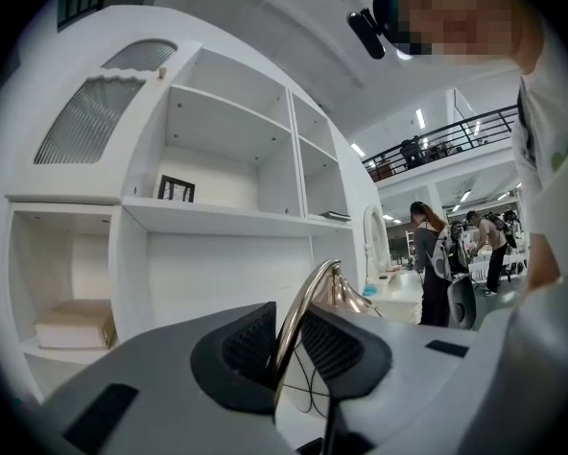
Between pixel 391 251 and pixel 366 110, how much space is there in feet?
18.41

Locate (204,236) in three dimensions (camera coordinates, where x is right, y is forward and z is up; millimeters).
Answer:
(-273, 467, -30)

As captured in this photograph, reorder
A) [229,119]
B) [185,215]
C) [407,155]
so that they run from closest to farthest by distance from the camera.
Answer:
[185,215] < [229,119] < [407,155]

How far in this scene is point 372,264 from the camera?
1213 mm

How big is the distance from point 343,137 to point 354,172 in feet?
1.61

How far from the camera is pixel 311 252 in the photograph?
0.77 meters

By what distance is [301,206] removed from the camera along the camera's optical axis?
0.42 metres

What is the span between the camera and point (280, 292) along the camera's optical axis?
606mm

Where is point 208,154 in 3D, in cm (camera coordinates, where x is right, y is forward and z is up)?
(-29.9, 50.9, 29.1)

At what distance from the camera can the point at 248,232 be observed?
0.50 metres

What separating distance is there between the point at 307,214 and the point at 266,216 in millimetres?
146

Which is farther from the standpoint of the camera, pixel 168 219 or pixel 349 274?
pixel 349 274

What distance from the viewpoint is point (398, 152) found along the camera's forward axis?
3.54 metres

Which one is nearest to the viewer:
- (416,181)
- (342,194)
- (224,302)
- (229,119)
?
(229,119)

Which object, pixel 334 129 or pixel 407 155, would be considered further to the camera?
pixel 407 155

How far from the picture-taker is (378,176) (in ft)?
12.37

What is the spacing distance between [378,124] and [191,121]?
255.76 inches

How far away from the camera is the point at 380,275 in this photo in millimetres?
1272

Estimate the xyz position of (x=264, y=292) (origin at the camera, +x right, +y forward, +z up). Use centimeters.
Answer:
(-8.2, 56.0, -26.5)

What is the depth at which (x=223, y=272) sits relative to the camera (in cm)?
48.2

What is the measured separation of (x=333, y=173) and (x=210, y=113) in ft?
1.85

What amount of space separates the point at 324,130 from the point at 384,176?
4191 mm

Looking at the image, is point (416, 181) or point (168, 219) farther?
point (416, 181)
